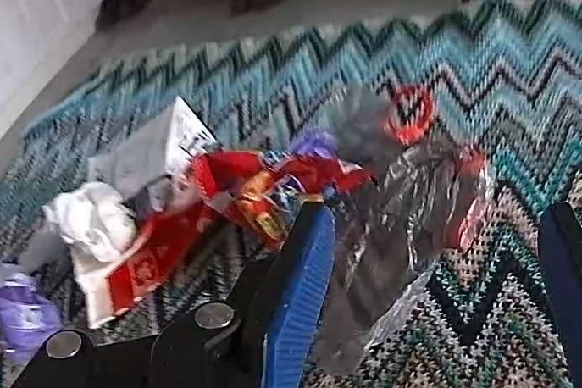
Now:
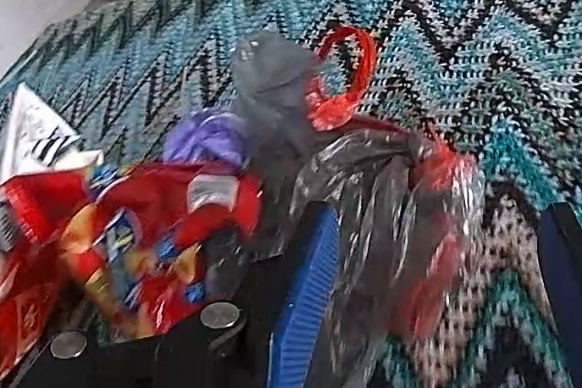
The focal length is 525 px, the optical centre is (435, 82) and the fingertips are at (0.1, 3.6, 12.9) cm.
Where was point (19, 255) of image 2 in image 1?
[154, 219]
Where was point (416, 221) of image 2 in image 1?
[459, 191]
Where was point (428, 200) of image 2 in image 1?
[467, 180]
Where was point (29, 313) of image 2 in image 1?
[143, 268]
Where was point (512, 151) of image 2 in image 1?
[509, 164]
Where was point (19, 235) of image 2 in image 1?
[165, 202]
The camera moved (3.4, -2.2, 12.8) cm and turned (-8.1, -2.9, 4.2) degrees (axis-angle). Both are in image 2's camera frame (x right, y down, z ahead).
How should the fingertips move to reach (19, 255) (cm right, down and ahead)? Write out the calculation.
Same point in image 1: (154, 219)
Lens distortion: too large to triangulate
Depth ≈ 16.2 cm
Right of the camera ≈ -17.8 cm
Down from the camera ≈ 7.4 cm
From the fingertips = (right, down, depth) - fingertips = (-17.8, 7.4, 16.2) - (0.1, 3.6, 12.9) = (-17.9, 3.8, 3.3) cm
Would closing now pinch that exact spot? no
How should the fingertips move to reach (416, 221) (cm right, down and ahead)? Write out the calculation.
Same point in image 1: (459, 191)
Lens distortion: small
Corrected for the turn = (459, 191) rotated by (8.1, 2.9, -4.2) degrees = (490, 113)
Disparity in y = 113 - 221 = -108 px
Pixels from centre = 113 - 82 = 31 px
Depth = (focal length · move down - pixels from centre · move ahead) / disparity = (525 · (-2.2) - 31 · 12.8) / (-108) = (-1155 - 396.8) / (-108) = -1551.8 / (-108) = 14.4 cm
Right of the camera = (x - centre x) · depth / focal length = (416 - 435) · 14.4 / 525 = -0.5 cm
Down from the camera = (y - centre y) · depth / focal length = (221 - 82) · 14.4 / 525 = 3.8 cm
From the fingertips = (right, down, depth) - fingertips = (-0.5, 3.8, 14.4) - (0.1, 3.6, 12.9) = (-0.6, 0.2, 1.5) cm
Would closing now pinch that exact spot? maybe
